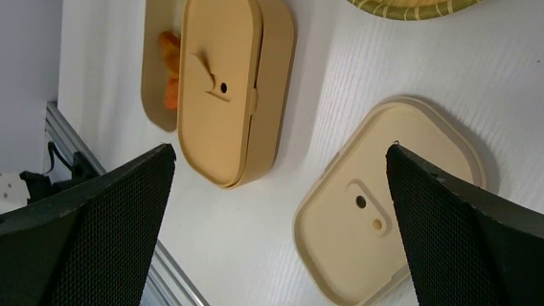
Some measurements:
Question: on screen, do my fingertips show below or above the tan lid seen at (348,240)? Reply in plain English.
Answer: The fingertips appear above the tan lid seen at (348,240) in the 2D image.

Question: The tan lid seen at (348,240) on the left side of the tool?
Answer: No.

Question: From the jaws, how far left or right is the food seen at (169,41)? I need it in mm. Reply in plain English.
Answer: My estimate is 135 mm to the left.

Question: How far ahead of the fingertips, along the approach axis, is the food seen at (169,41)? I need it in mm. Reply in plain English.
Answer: Looks like 258 mm.

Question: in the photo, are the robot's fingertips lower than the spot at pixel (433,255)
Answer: No.

